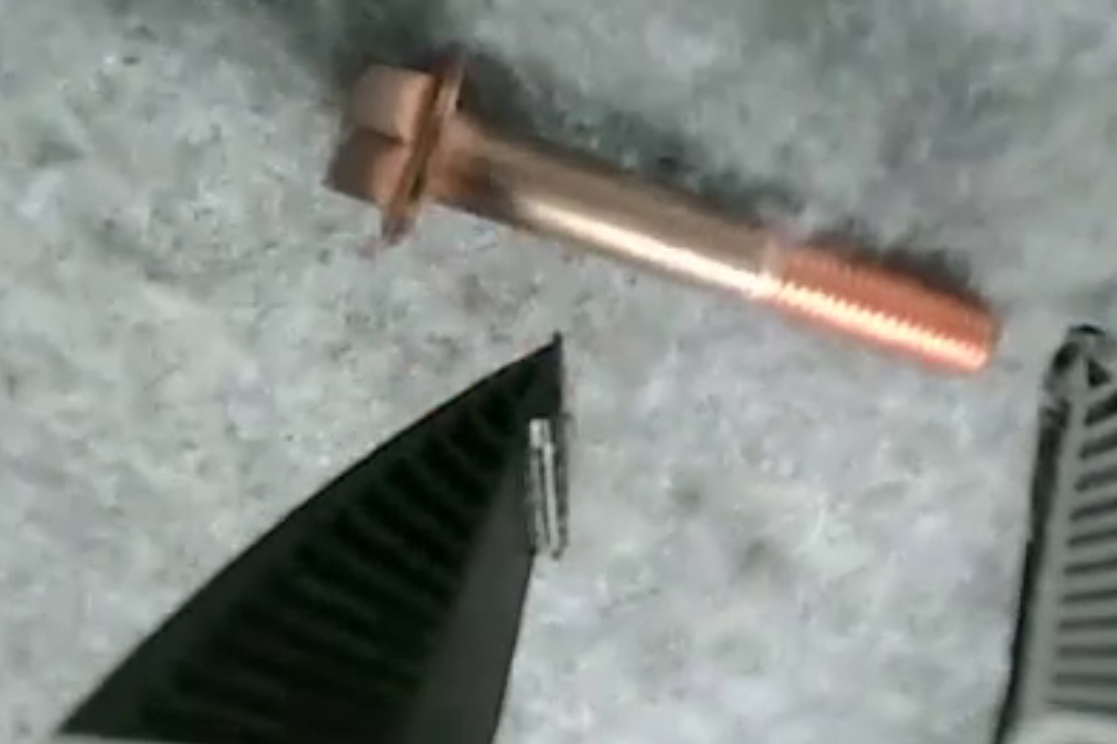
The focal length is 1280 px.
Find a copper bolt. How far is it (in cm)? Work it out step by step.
Pixel: (651, 226)
Endpoints: (343, 131), (907, 263)
Size in the image = √((907 - 343)² + (263 - 131)²) = 579 px
True size ≈ 6.4 cm
Depth = focal length · true size / size in the image = 1280 · 6.4 / 579 = 14.1 cm
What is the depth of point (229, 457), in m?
0.150
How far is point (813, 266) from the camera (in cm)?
14.0
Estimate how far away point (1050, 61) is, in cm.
13.7
